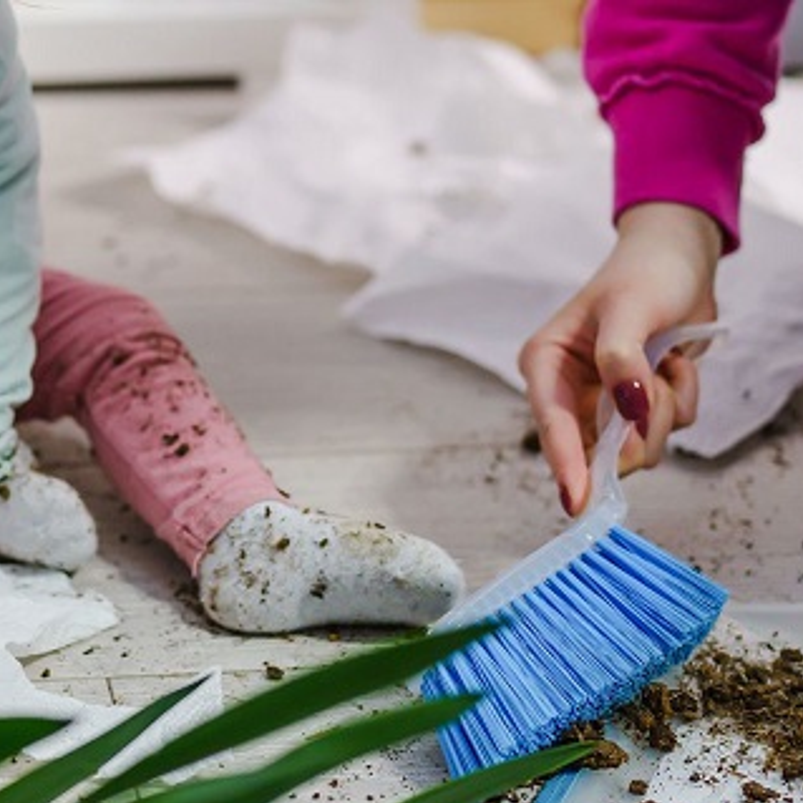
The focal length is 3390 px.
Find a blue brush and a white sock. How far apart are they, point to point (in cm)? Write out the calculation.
Blue brush: at (572, 620), depth ≈ 139.7 cm
White sock: at (320, 572), depth ≈ 148.5 cm
Gap in the image plane ≈ 11.0 cm
Depth gap = 148.5 − 139.7 = 8.8 cm
Distance = √(gap in the image plane² + depth gap²) = √(11.0² + 8.8²) = 14.1 cm
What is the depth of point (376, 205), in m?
1.933
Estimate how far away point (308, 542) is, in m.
1.489
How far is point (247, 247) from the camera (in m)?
1.901
